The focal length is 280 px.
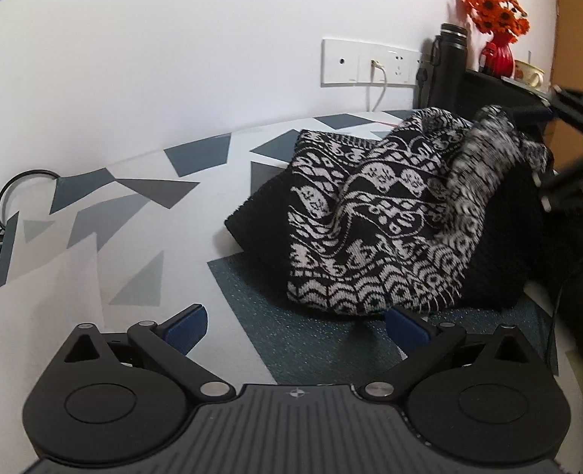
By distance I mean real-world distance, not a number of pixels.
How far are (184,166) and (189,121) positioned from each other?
109 mm

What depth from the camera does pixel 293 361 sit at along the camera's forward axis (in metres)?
0.15

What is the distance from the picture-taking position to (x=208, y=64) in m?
0.36

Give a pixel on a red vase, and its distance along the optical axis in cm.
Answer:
(499, 58), 49.9 cm

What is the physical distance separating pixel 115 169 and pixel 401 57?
2.042ft

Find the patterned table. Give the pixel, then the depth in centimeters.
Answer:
(118,201), 27.6 centimeters

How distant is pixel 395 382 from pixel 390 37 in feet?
2.15

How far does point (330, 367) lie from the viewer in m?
0.15

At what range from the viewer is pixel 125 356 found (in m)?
0.08

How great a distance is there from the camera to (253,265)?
20.8 cm

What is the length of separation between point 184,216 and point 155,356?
19.9 centimetres

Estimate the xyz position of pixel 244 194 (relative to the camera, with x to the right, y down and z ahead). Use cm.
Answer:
(-4.8, -4.3, 28.2)

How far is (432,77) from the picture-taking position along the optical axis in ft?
1.82

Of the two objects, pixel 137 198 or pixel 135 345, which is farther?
pixel 137 198

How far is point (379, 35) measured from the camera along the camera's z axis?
0.46 m

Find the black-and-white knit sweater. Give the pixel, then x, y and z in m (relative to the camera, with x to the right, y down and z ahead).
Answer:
(370,224), at (0.055, -0.009, 0.190)

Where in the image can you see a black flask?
(448, 65)

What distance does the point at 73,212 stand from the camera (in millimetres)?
268

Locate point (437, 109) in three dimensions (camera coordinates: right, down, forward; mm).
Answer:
(168, -149, 271)

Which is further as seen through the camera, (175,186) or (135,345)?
(175,186)
